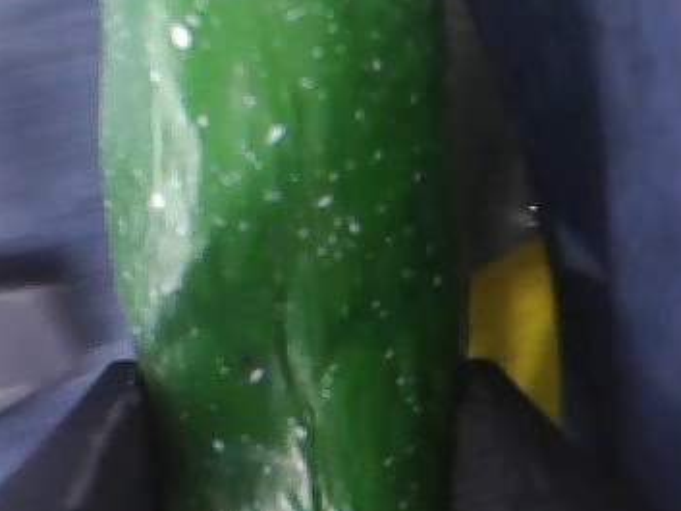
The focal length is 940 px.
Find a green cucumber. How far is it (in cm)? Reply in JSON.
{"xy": [284, 242], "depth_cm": 9.7}
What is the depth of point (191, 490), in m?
0.107
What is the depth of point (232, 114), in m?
0.095
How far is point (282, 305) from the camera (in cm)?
9.8
